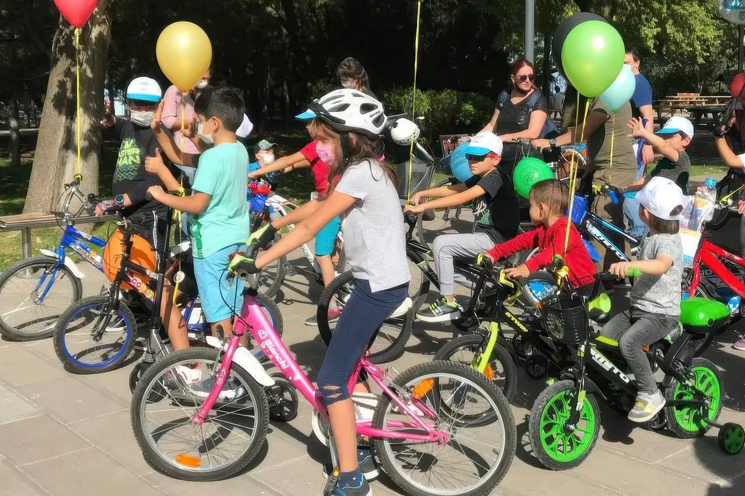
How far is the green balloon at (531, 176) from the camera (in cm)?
667.2
